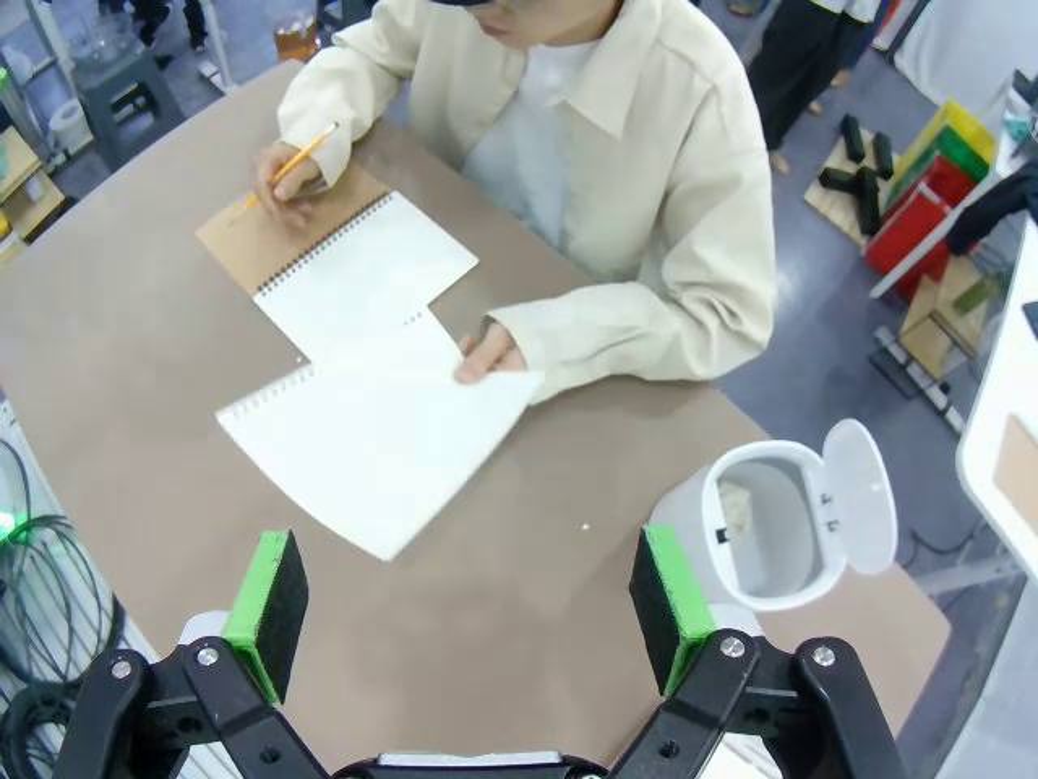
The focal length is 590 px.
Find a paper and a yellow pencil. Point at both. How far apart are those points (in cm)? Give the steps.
Paper: pixel (368, 437), depth ≈ 54.5 cm
Yellow pencil: pixel (304, 153), depth ≈ 54.9 cm
Gap across the image ≈ 30.4 cm
Depth gap = 54.9 - 54.5 = 0.4 cm
Total distance = √(gap across the image² + depth gap²) = √(30.4² + 0.4²) = 30.4 cm
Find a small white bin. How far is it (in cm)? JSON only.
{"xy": [772, 520], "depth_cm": 50.7}
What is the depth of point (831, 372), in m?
1.679
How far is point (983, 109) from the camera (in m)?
2.298
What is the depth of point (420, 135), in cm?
73.6
